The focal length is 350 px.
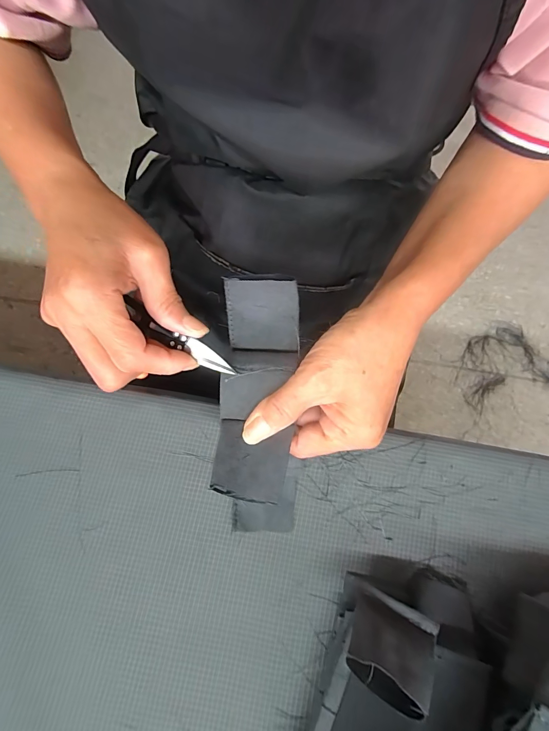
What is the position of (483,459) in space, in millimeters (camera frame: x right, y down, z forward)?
(160, 72, 270)

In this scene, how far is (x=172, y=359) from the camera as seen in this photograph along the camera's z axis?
19.2 cm

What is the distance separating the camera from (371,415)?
7.15 inches

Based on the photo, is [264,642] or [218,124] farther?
[264,642]

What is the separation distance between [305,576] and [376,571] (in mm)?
49

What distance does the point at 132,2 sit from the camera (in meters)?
0.148

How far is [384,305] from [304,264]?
0.142m

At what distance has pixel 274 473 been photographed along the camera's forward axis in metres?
0.195

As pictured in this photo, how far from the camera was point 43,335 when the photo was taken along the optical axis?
1.155 metres

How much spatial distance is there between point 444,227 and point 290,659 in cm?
29.1

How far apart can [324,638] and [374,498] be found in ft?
0.318

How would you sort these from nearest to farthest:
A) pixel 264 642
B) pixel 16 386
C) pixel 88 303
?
pixel 88 303 < pixel 264 642 < pixel 16 386

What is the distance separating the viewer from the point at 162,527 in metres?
0.257

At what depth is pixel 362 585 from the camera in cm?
22.6

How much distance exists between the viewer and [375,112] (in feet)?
0.639

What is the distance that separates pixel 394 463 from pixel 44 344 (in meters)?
1.231

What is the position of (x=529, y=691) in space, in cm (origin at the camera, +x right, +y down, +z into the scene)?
(14.4, 18.5, 19.9)

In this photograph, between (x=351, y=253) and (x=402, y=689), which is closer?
(x=402, y=689)

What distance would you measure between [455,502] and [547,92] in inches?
10.32

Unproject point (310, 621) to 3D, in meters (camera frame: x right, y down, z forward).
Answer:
(0.024, 0.173, 0.237)

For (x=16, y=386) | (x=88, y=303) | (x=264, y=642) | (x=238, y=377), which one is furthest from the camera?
(x=16, y=386)

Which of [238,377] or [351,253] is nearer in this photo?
[238,377]

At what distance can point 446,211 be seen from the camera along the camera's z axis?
8.51 inches
